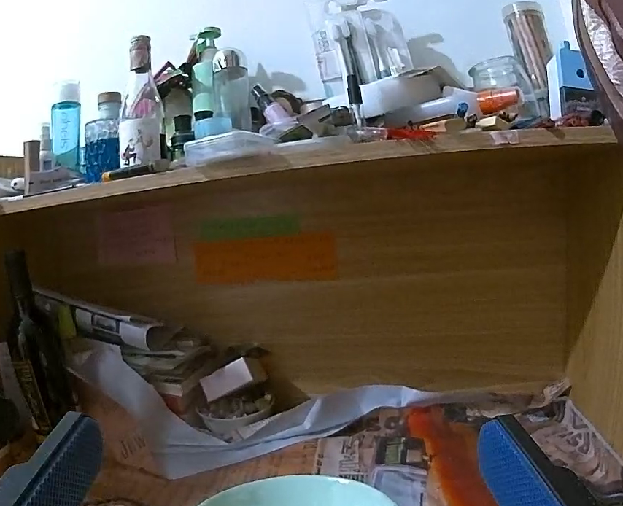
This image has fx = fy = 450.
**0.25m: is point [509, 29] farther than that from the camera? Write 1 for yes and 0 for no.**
1

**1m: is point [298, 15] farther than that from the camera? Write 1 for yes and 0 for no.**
0

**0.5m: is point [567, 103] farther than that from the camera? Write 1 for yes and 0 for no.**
0

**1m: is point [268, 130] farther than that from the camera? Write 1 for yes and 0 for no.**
0

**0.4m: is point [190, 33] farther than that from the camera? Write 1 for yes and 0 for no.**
1

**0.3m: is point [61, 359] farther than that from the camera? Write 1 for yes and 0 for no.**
1

